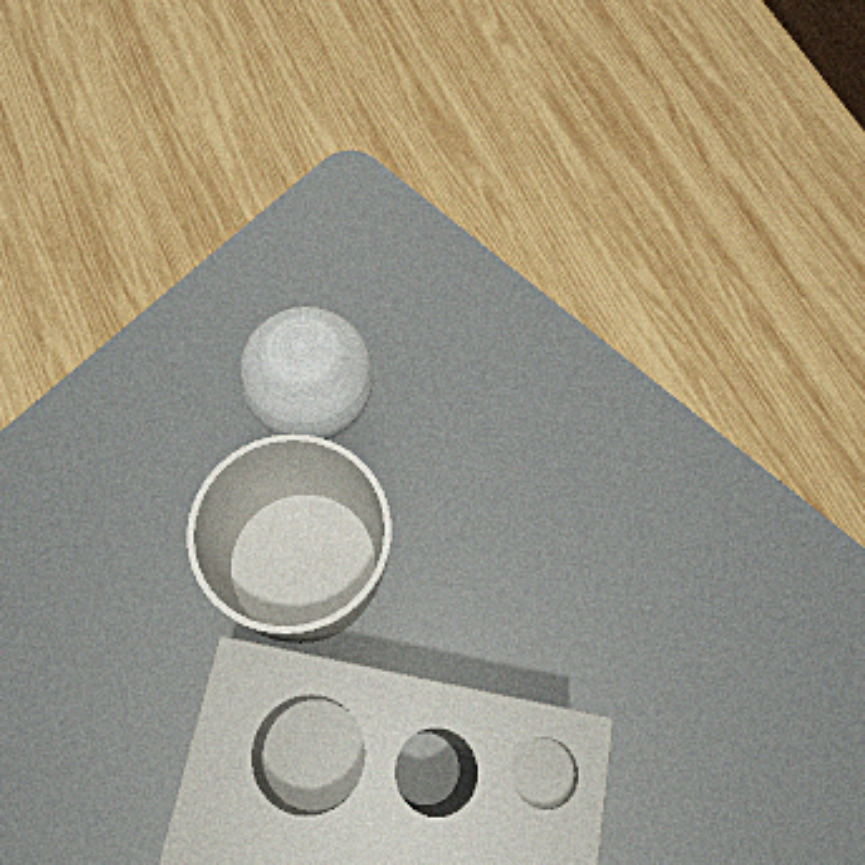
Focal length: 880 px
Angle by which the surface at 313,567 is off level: 0 degrees
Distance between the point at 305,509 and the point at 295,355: 7.2 cm
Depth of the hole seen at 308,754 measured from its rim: 2.9 cm
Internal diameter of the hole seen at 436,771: 2.6 cm
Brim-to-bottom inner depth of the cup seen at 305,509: 6.0 cm
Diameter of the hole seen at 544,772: 2.2 cm
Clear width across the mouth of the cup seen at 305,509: 6.8 cm
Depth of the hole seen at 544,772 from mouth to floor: 0.7 cm
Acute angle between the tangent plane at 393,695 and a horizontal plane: 0 degrees
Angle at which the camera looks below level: 70 degrees
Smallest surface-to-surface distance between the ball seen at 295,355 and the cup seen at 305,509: 1.2 cm
